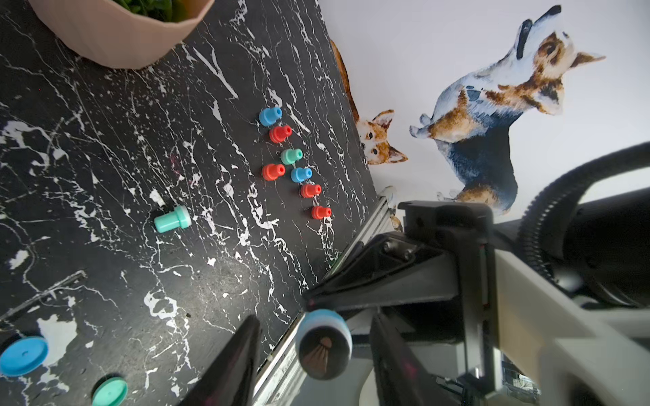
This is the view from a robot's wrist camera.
**How far forward is the teal cap near (108, 391), measured from the fingertips along where the gripper points? A rough figure will do. Answer in a sentence.**
Depth-wise, along the approach, the teal cap near (108, 391) lies in front of the fingers by 6 cm.

**To point the jaws dead-on at the teal cap near (108, 391), how much should they move horizontally and vertically in the end effector's frame? A rough figure will do. Answer in a sentence.**
In the wrist camera view, aligning the jaws with the teal cap near (108, 391) takes a move of 21 cm left and 18 cm down.

**does the gripper's pointing line pass within 4 cm of the blue stamp near (324, 345)**
Yep

**From where this photo was taken, how far away is the blue stamp near (324, 345)? A rough figure will do. Answer in a sentence.**
The depth of the blue stamp near (324, 345) is 11 cm.

